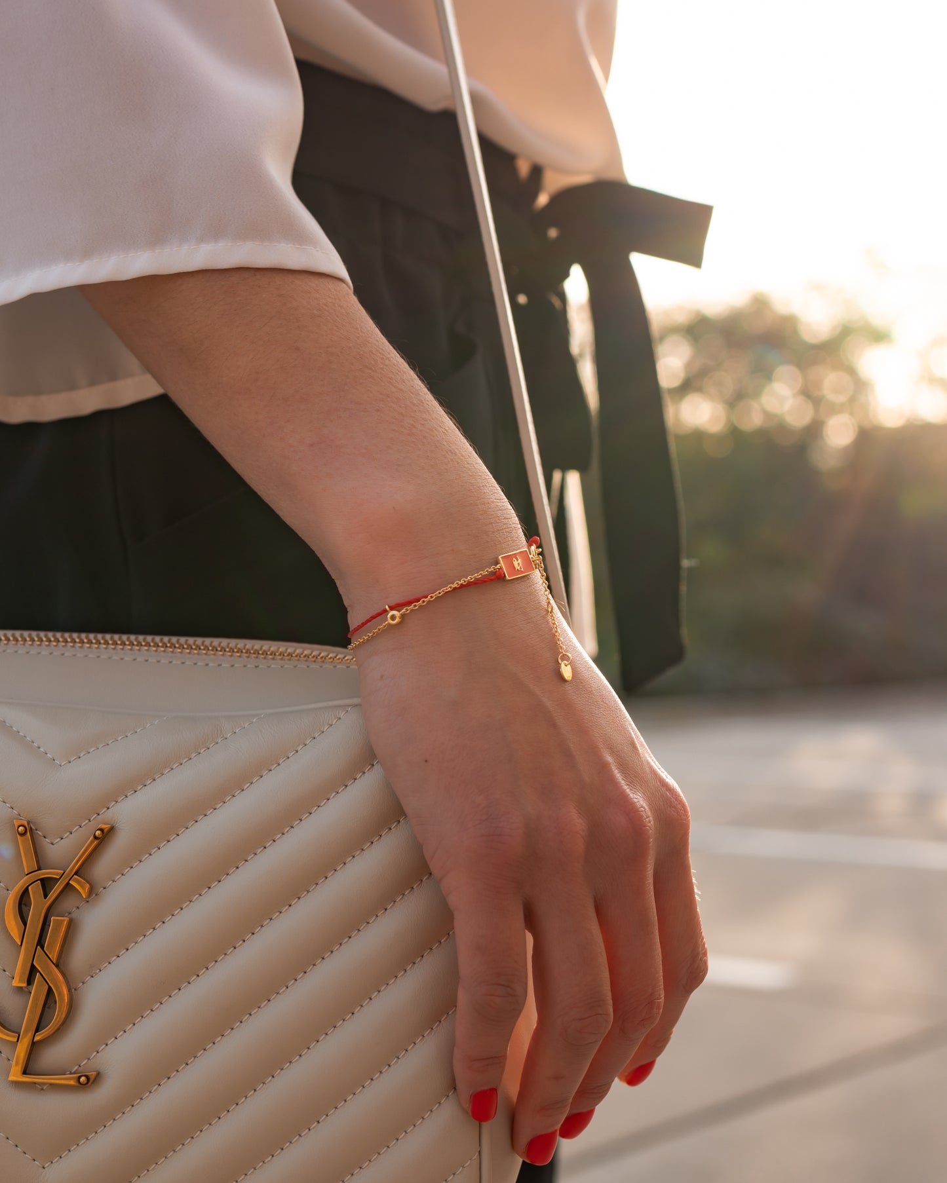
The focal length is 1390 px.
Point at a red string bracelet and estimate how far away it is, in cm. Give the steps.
Position in the image: (483, 576)
Endpoints: (348, 633), (547, 588)
Size in pixels = √((547 − 348)² + (633 − 588)²) = 204 px
Actual size ≈ 5.8 cm
Depth = focal length × actual size / size in pixels = 1390 × 5.8 / 204 = 39.5 cm
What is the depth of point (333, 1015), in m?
0.412
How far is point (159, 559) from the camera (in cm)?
45.7
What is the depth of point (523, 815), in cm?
37.2
